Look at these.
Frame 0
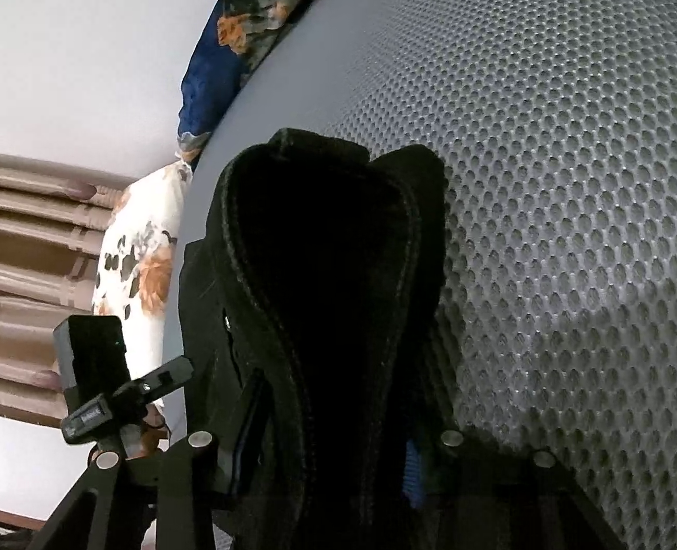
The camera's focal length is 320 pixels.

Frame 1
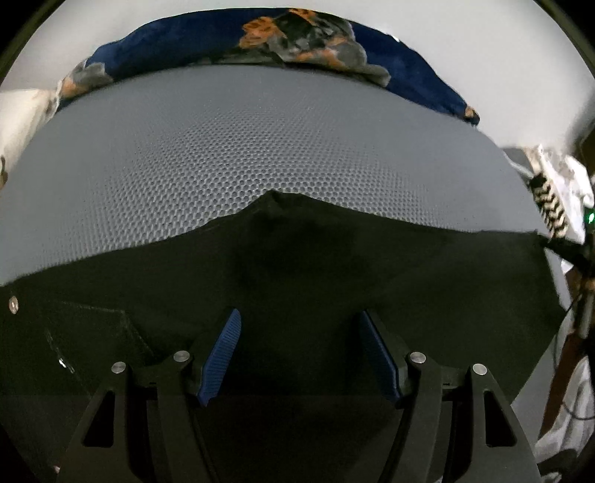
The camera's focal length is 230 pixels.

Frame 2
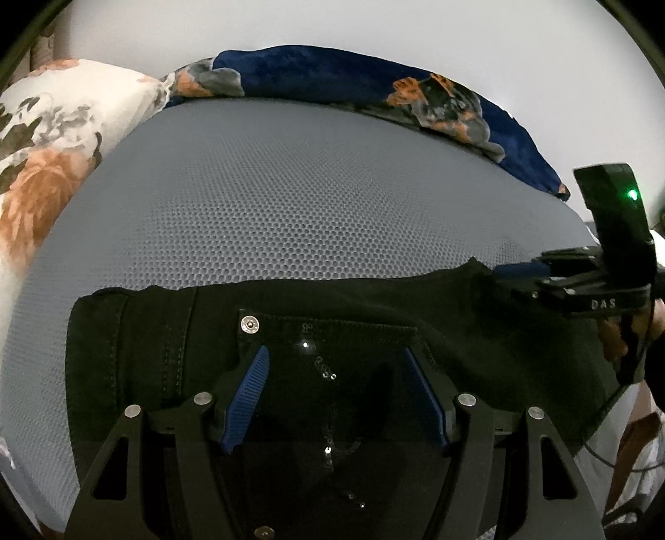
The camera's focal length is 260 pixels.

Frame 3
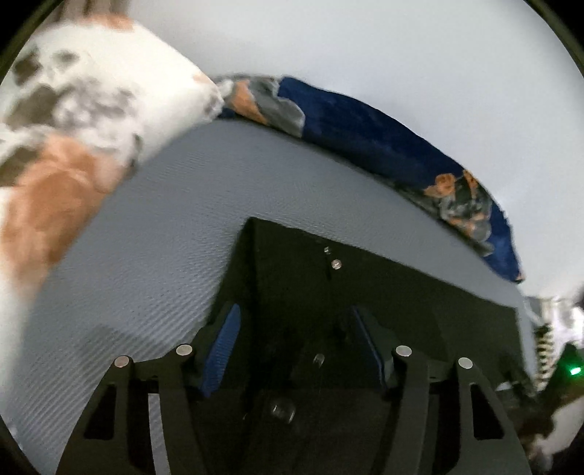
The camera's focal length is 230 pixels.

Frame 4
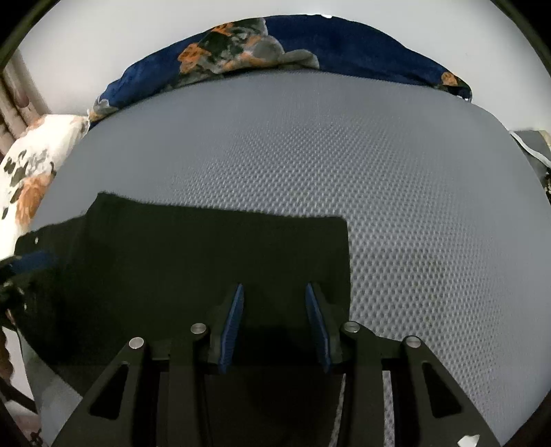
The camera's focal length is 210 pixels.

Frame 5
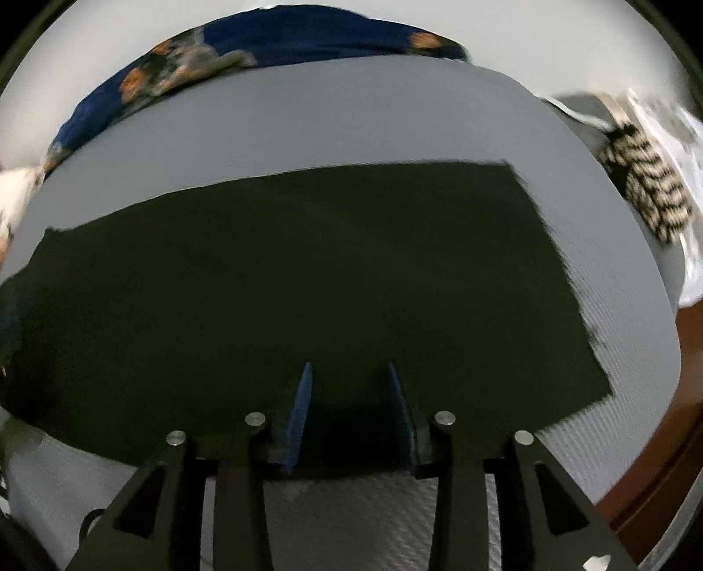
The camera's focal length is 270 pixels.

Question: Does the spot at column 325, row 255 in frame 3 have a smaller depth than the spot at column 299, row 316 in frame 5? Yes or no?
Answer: No

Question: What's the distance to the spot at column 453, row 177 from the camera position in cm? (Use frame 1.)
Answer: 24.9 centimeters

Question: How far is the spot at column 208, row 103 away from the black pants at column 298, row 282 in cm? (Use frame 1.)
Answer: 23.1 centimeters

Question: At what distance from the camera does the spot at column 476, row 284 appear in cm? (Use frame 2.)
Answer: 19.0 centimeters

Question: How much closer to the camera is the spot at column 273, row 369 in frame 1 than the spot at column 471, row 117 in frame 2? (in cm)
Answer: 25.7 centimeters

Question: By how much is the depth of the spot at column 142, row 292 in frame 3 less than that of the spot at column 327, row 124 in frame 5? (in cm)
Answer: 8.4 centimeters

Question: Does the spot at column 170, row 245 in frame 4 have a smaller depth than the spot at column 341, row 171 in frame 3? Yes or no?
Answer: Yes

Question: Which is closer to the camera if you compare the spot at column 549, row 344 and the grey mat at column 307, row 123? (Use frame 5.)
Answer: The spot at column 549, row 344

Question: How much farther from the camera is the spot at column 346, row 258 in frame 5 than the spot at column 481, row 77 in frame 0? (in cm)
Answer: 6.0 centimeters

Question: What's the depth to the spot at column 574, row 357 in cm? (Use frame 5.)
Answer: 13.7 centimeters

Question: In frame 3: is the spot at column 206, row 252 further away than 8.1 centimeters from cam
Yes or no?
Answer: Yes

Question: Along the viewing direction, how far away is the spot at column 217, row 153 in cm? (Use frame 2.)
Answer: 24.2 centimeters

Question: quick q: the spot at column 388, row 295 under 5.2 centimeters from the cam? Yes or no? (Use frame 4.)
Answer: No

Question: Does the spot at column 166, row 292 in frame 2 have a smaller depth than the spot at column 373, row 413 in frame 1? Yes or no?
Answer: No

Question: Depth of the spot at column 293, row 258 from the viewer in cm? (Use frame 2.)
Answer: 18.9 centimeters

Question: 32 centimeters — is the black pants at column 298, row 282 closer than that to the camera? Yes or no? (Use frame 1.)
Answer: Yes

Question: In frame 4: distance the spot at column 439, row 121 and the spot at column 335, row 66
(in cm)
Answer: 20.5 centimeters

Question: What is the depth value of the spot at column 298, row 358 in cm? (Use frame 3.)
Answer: 14.9 centimeters

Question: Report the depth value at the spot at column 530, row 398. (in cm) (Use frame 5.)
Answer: 13.0 centimeters

